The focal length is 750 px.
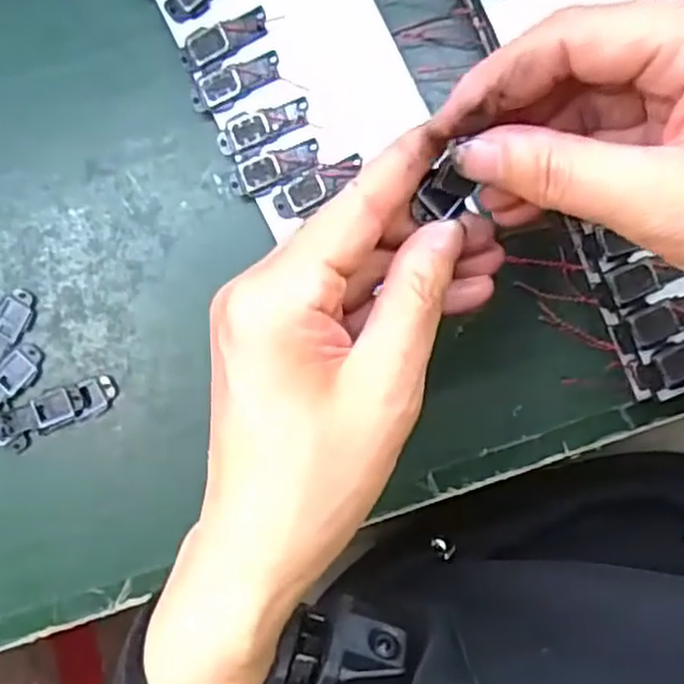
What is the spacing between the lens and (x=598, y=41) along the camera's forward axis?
0.19 metres

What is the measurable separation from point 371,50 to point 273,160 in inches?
2.37

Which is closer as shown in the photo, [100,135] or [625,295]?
[625,295]

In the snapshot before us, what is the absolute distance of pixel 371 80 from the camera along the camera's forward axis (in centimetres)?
31.1

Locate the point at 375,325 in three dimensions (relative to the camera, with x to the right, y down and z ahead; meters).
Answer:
(0.010, -0.005, 0.222)

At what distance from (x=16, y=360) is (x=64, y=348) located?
0.076 ft

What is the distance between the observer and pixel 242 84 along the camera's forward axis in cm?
31.1

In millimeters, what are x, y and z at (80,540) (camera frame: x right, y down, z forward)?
(-118, 90, 333)

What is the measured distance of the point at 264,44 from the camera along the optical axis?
1.022ft

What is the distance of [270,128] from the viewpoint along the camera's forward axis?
0.31 meters

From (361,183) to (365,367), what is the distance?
54 millimetres

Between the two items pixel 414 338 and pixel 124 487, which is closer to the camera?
pixel 414 338

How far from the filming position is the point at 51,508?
13.09 inches

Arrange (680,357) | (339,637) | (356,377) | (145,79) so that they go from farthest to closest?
(145,79) > (680,357) > (339,637) > (356,377)

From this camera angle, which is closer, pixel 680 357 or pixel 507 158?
pixel 507 158

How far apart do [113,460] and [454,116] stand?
0.21 meters

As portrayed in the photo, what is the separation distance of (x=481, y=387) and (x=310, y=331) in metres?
0.14

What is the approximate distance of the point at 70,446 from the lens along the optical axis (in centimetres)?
33.1

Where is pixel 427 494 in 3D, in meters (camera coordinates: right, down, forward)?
(0.036, 0.065, 0.321)

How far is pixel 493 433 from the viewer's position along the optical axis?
0.32 m

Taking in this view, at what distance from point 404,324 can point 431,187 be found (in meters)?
0.05

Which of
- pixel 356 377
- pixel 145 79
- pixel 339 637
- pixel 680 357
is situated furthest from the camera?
pixel 145 79

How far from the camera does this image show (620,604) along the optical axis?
24.5cm
